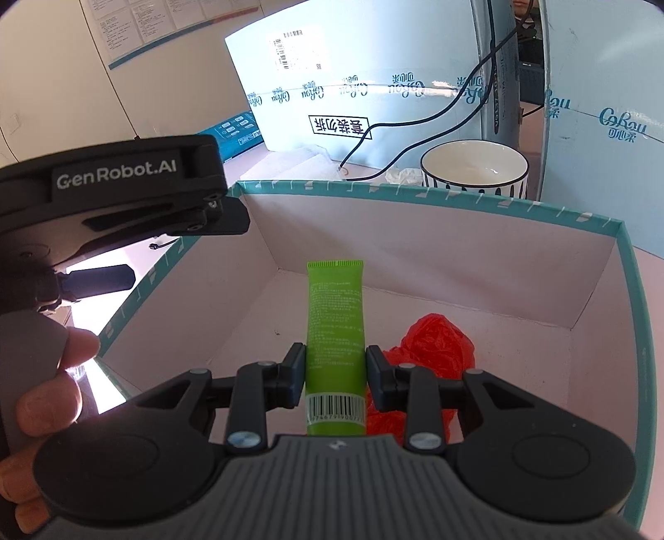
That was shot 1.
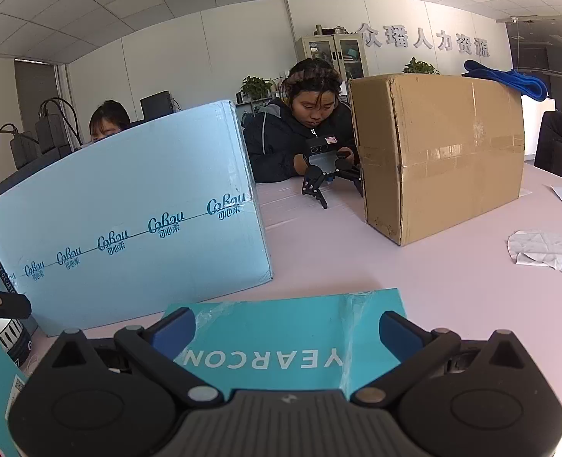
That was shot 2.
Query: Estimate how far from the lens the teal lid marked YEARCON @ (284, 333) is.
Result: 11.6 inches
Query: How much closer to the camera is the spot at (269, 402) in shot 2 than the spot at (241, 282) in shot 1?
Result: 9.5 inches
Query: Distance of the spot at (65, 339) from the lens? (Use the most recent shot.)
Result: 2.6 inches
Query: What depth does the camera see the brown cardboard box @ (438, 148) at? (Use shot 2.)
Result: 15.7 inches
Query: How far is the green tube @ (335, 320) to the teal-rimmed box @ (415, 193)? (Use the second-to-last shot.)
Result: 4.3 inches
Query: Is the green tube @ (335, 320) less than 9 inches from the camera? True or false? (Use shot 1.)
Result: true
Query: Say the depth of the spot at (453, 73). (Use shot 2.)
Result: 145.0 inches
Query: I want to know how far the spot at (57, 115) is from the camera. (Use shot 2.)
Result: 14.8 inches
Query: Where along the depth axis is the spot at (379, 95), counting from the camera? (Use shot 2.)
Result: 14.8 inches
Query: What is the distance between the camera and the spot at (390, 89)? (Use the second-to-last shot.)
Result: 12.9 inches
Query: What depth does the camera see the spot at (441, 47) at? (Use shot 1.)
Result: 9.5 inches
